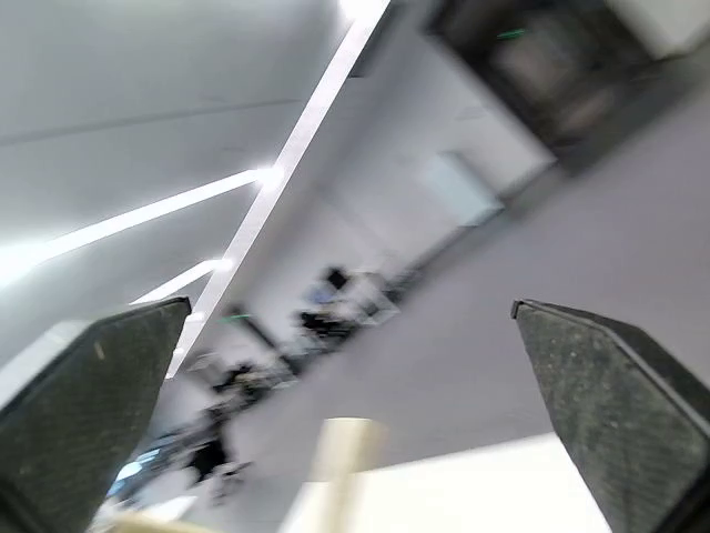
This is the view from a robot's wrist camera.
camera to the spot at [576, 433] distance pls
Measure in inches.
About 3.0 in.
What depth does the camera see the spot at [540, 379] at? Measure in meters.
About 0.091 m.
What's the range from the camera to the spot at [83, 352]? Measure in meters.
About 0.067 m.
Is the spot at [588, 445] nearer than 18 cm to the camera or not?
Yes.
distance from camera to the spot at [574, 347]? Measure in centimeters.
About 7.5 cm.
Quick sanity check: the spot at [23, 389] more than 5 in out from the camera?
No.
